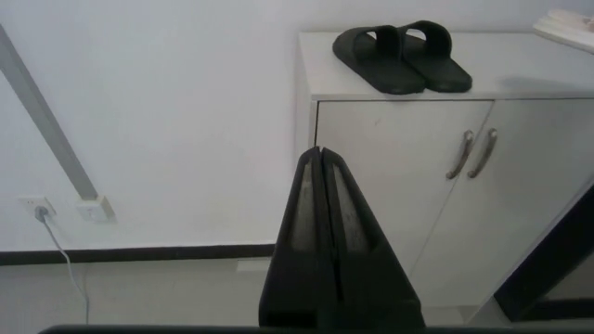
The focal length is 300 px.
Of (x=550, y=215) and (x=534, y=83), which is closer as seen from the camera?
(x=534, y=83)

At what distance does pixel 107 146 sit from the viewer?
2.271ft

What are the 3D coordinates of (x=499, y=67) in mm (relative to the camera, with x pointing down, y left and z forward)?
(-150, -301, 436)

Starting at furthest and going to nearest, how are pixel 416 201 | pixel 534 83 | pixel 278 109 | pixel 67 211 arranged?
pixel 67 211
pixel 278 109
pixel 416 201
pixel 534 83

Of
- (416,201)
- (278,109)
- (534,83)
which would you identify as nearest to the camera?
(534,83)

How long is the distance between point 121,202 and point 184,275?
0.978 ft

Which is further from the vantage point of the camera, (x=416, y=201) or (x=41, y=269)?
(x=41, y=269)

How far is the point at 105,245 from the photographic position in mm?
913

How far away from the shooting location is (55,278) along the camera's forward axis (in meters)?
0.91

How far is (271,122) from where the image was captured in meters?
0.68

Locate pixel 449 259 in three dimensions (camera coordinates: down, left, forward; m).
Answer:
(0.186, -0.325, 0.625)

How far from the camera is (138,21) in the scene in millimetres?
538

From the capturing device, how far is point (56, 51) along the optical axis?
55.8 cm

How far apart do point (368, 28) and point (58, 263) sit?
3.618ft

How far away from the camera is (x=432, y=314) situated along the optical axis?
33.87 inches

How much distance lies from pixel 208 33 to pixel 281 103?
196 mm

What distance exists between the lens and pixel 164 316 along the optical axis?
0.86 meters

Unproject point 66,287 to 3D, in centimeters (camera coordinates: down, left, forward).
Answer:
(35.0, 67.8, 89.7)

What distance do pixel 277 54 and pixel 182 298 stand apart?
0.74 m

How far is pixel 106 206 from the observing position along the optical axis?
79.9cm

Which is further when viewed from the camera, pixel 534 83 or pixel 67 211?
pixel 67 211

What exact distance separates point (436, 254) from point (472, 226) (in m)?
0.10

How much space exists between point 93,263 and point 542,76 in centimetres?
119.4
